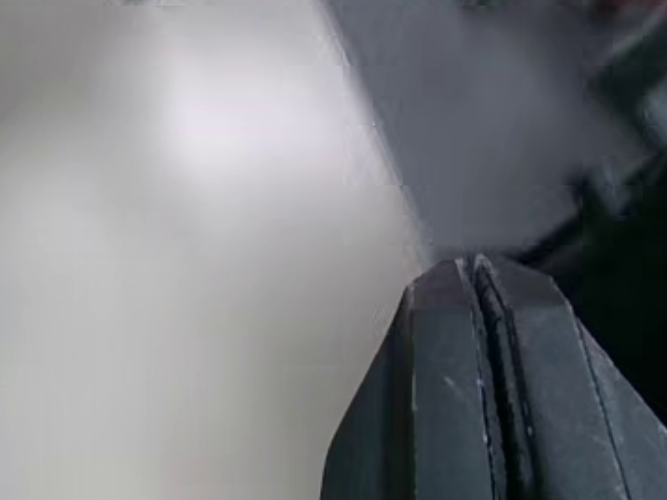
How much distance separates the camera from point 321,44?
1.052 feet

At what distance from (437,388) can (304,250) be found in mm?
184

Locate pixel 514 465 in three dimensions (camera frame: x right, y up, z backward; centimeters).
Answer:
(1.5, -1.8, -6.2)

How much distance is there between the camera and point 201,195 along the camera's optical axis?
0.250 metres

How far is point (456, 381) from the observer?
0.226 ft

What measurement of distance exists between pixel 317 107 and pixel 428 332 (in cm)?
23.0

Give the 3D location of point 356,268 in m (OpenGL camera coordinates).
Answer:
(0.008, -0.007, -0.254)

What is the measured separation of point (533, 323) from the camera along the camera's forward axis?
0.073m

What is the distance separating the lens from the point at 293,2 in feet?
1.086

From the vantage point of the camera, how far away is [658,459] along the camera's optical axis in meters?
0.063

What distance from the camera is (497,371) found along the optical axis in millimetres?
70

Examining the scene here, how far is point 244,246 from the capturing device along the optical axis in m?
0.243

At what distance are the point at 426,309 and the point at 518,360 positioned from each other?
0.013 m

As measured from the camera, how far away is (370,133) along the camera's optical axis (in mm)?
297

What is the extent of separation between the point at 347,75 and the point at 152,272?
0.133 m

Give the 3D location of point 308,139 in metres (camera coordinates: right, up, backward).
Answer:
(-0.009, 0.042, -0.282)

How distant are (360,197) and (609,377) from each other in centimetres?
20.7
